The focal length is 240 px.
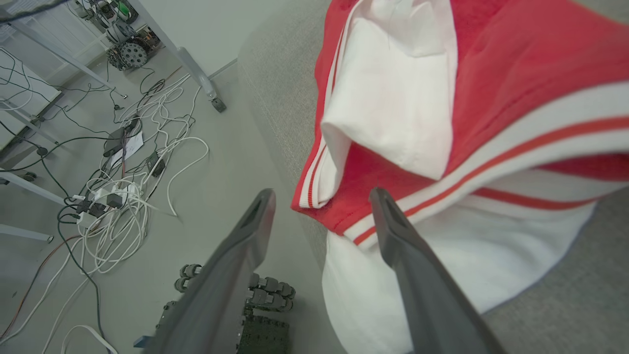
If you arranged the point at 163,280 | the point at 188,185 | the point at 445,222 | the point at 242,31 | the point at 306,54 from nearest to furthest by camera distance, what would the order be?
the point at 445,222 → the point at 306,54 → the point at 163,280 → the point at 188,185 → the point at 242,31

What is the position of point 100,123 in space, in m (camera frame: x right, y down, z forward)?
(-1.550, -0.375, 1.702)

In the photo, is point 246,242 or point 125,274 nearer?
point 246,242

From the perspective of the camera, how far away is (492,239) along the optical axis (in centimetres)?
10.5

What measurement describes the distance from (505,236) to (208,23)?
1.234 meters

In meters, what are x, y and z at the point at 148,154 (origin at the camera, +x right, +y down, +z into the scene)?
(-0.785, -0.098, 1.129)

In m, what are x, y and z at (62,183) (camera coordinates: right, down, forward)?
(-1.529, 0.046, 1.401)

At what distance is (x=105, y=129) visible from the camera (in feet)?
5.291

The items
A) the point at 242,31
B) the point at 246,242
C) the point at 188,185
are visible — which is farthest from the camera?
the point at 242,31

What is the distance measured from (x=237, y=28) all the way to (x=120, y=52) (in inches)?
78.28

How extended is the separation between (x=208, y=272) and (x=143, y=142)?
1.461 metres

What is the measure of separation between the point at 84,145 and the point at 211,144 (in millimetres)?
1346

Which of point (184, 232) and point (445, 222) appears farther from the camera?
point (184, 232)

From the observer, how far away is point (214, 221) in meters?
0.714

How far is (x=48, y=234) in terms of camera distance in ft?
3.654

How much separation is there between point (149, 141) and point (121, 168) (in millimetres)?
185

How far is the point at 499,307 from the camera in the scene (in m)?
0.100

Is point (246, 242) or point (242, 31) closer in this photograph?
point (246, 242)

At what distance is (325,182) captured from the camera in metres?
0.141

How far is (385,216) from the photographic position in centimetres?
8.5

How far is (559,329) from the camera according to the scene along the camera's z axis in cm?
8.6

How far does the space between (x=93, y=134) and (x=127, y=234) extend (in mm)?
1307

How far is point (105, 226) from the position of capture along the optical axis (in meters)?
0.944
